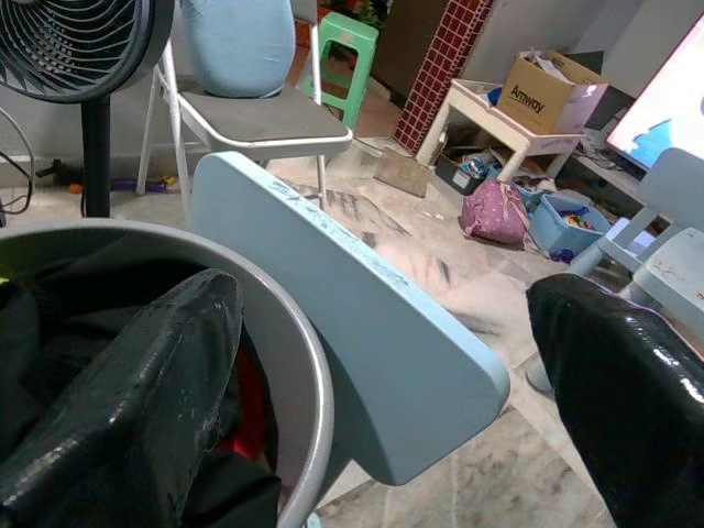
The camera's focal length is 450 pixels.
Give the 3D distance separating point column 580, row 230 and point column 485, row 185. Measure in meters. 0.410 m
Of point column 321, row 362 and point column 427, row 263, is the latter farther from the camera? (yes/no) Yes
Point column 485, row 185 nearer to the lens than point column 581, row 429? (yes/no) No
